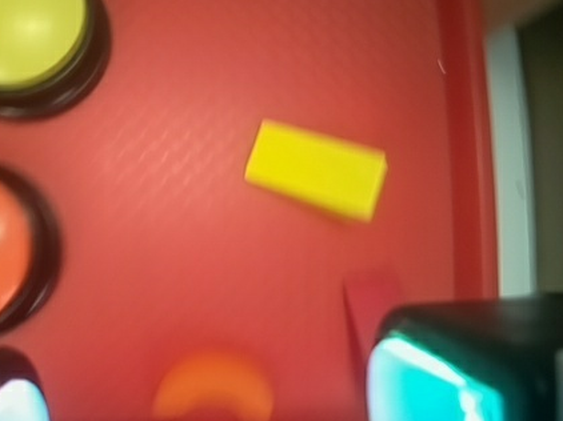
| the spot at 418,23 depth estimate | 0.270m |
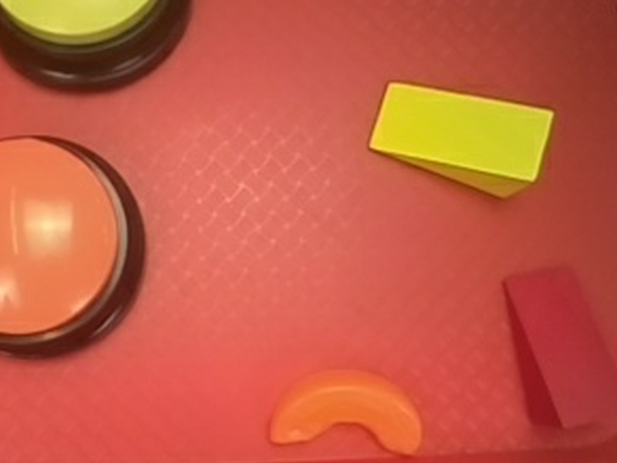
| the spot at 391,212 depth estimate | 0.309m |
